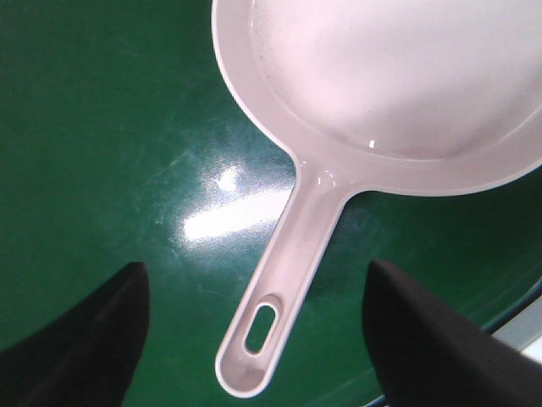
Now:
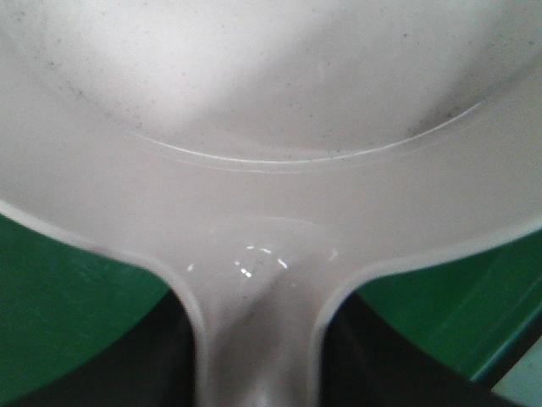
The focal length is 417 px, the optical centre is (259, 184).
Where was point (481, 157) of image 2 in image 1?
[482, 172]
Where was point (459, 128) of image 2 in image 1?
[478, 163]
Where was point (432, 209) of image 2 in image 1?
[449, 186]
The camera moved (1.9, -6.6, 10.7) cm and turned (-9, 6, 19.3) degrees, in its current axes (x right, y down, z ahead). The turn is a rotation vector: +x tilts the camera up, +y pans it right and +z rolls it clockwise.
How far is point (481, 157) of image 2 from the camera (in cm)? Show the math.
Match in image 1: (482, 172)
Lens distortion: small
Without the rotation = (482, 172) rotated by (9, -6, -19.3) degrees = (408, 44)
Disparity in y = 44 - 157 = -113 px
Pixels from centre = 44 - 184 = -140 px
Depth = (focal length * move down - pixels from centre * move ahead) / disparity = (417 * (-6.6) - (-140) * 10.7) / (-113) = (-2752.2 - (-1498)) / (-113) = -1254.2 / (-113) = 11.1 cm
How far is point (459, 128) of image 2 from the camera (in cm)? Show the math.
Match in image 1: (478, 163)
Lens distortion: small
Without the rotation = (478, 163) rotated by (9, -6, -19.3) degrees = (402, 36)
Disparity in y = 36 - 128 = -92 px
Pixels from centre = 36 - 184 = -148 px
Depth = (focal length * move down - pixels from centre * move ahead) / disparity = (417 * (-6.6) - (-148) * 10.7) / (-92) = (-2752.2 - (-1583.6)) / (-92) = -1168.6 / (-92) = 12.7 cm
